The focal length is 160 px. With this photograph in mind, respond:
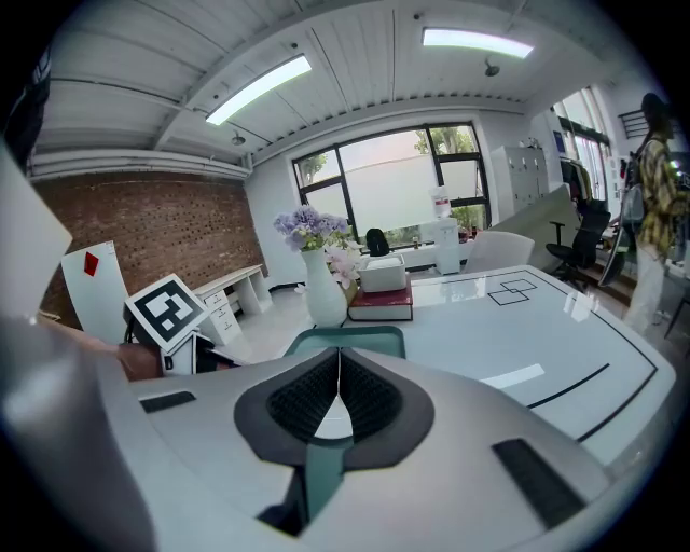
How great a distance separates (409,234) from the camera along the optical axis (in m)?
2.930

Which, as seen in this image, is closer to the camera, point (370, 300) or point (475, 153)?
point (370, 300)

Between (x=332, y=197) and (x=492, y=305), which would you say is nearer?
(x=492, y=305)

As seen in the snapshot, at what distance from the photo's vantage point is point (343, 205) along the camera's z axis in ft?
10.093

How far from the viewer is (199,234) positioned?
6.897 feet

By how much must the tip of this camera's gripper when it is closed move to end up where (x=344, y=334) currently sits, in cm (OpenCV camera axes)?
(1.2, 9.6, 26.3)

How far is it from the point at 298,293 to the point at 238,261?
1329 mm

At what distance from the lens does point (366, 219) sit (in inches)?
119.67

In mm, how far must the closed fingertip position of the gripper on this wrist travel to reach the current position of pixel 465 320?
353

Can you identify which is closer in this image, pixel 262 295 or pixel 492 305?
pixel 492 305

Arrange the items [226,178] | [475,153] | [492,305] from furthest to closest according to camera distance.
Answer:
1. [226,178]
2. [475,153]
3. [492,305]

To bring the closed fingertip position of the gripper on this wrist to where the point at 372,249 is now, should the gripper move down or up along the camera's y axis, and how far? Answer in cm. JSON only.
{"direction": "up", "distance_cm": 45.7}

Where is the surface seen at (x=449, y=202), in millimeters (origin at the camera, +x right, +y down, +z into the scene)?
(1608, -1051, 2084)

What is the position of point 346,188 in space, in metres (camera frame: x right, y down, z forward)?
(0.086, -1.618, 2.936)

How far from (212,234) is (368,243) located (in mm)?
2769

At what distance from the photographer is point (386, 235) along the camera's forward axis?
3038 mm

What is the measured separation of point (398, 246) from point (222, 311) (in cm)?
306.4

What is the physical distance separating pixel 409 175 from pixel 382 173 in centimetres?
49.7

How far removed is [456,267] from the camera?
2.286m

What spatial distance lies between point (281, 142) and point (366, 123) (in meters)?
1.595

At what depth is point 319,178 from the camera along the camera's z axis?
9.894ft

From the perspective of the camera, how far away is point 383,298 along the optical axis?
412mm

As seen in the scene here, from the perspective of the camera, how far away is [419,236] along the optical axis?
9.499 feet

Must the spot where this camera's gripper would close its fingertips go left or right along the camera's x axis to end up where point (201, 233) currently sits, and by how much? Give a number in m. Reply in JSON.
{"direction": "left", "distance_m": 2.287}

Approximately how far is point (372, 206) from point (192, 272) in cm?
324.9

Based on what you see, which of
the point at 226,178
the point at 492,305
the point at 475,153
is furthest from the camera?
the point at 226,178

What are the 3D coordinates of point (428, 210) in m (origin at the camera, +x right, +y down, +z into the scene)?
(1.603, -1.137, 2.713)
